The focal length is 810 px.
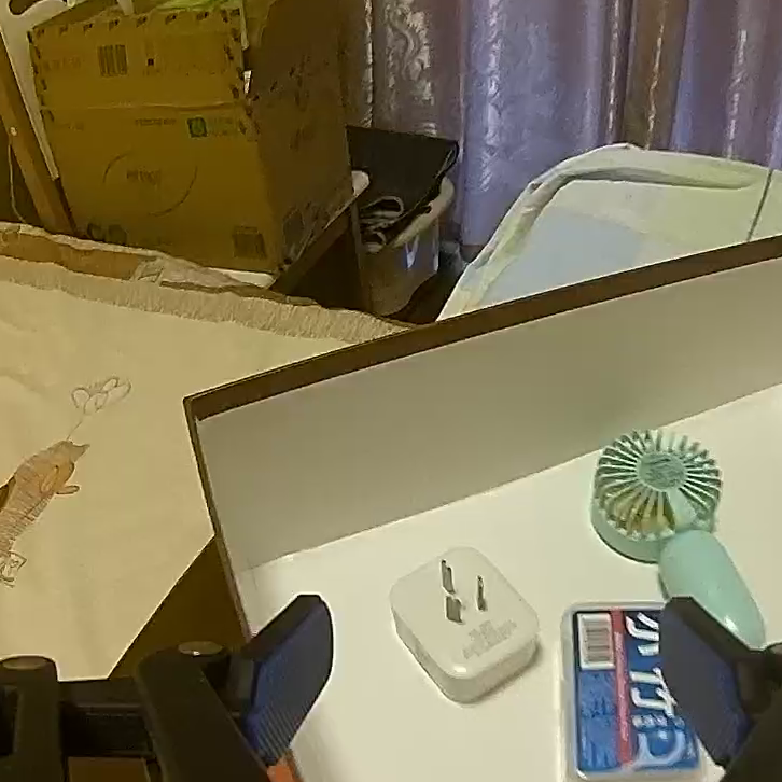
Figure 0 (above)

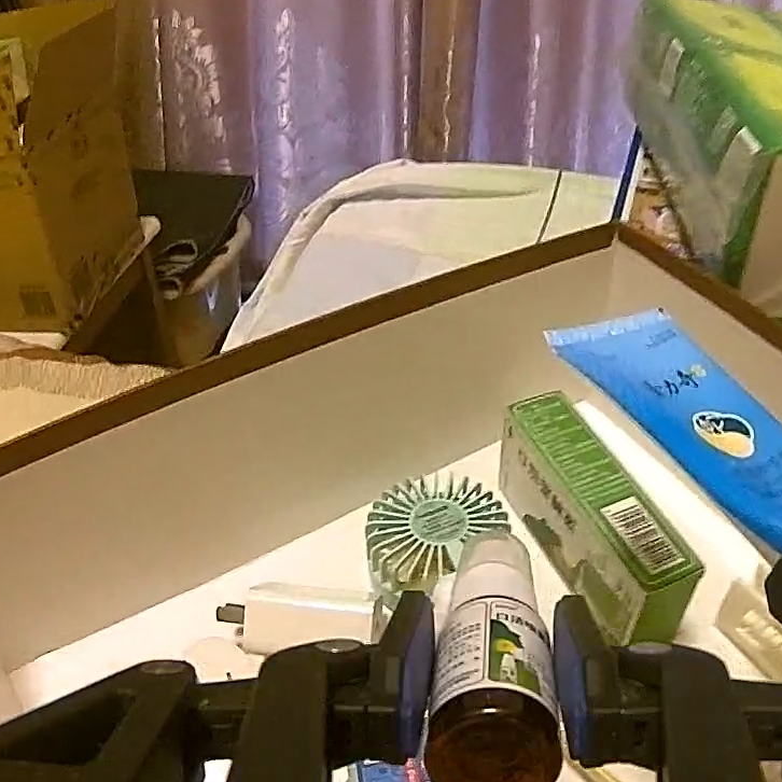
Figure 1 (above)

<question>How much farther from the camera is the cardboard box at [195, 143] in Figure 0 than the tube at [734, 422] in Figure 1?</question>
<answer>79.4 centimetres</answer>
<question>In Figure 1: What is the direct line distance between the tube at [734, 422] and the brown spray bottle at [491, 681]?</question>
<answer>Roughly 11.5 centimetres</answer>
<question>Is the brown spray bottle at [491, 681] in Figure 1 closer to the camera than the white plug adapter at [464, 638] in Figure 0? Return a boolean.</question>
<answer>True</answer>
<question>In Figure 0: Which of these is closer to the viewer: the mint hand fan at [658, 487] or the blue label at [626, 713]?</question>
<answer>The blue label</answer>
